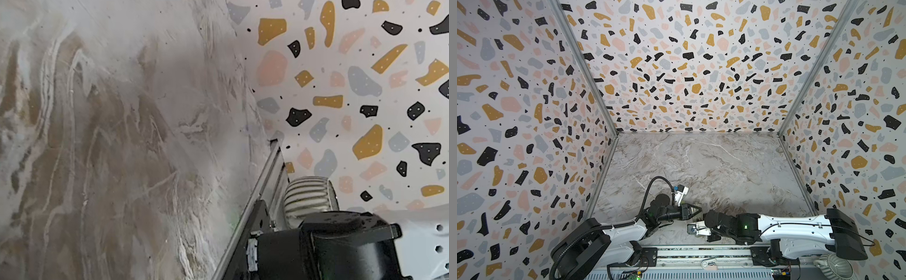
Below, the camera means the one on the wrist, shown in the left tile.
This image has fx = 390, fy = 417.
In three-dimensional space, how far apart are pixel (291, 7) and pixel (393, 130)?
[1] 26 cm
[2] 7 cm
[3] 13 cm
1
Which is farther out, pixel (382, 108) or pixel (378, 232)?
[1] pixel (378, 232)
[2] pixel (382, 108)
2
is pixel (291, 7) closer than 90 cm to the camera
[1] Yes
[2] No
1
what is distance of pixel (171, 137) to the camera
[1] 54 cm
[2] 35 cm
2
Straight-line distance, pixel (382, 108) to pixel (378, 232)?
[1] 10 cm
[2] 19 cm
[3] 70 cm
[4] 37 cm
4
How far back from the lens is pixel (393, 130)?
[1] 70 cm
[2] 131 cm
1
